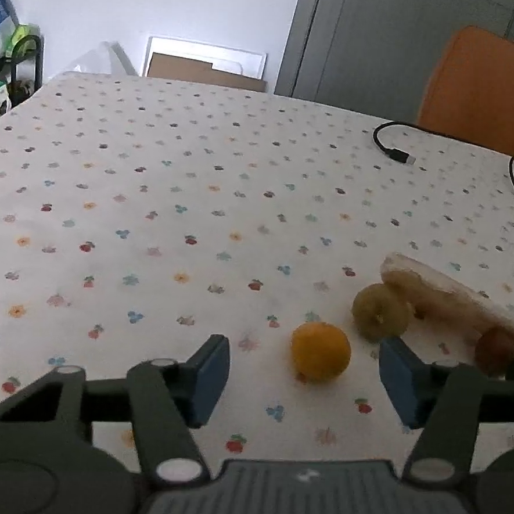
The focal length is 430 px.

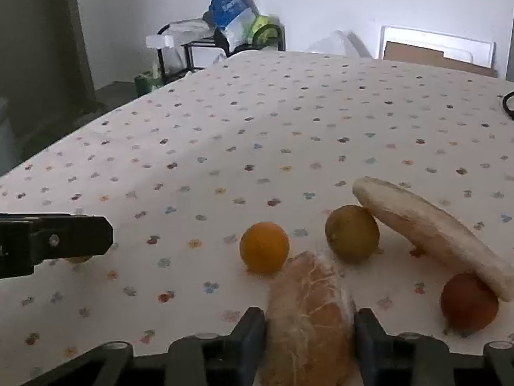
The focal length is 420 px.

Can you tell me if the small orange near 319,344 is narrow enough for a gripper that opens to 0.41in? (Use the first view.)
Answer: Nope.
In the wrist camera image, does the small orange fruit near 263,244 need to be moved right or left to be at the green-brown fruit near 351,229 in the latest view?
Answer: Right.
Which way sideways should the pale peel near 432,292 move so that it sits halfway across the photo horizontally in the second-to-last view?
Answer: Left.
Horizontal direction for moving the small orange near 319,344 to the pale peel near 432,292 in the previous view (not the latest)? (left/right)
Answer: Right.
